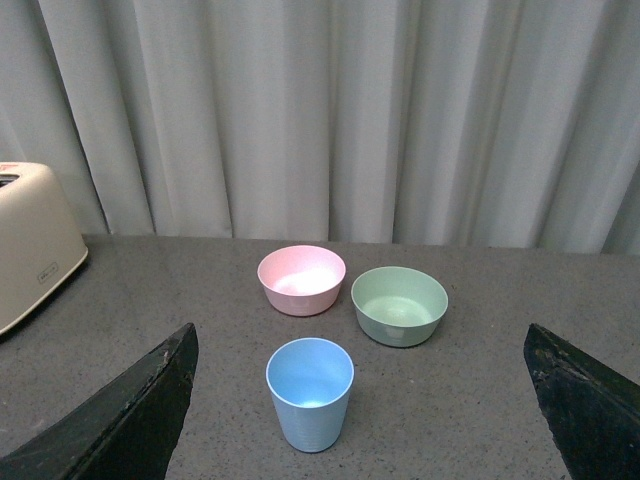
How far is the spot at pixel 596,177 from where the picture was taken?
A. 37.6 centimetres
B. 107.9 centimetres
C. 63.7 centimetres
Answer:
C. 63.7 centimetres
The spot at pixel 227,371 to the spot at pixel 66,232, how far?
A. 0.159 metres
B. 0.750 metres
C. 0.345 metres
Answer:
C. 0.345 metres
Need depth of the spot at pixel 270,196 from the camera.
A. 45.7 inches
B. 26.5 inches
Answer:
B. 26.5 inches
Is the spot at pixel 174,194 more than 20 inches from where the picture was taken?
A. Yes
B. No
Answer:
A. Yes
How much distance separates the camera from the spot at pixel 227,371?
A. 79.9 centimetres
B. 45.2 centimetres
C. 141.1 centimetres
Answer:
B. 45.2 centimetres
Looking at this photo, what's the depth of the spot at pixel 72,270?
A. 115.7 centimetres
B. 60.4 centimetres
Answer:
B. 60.4 centimetres
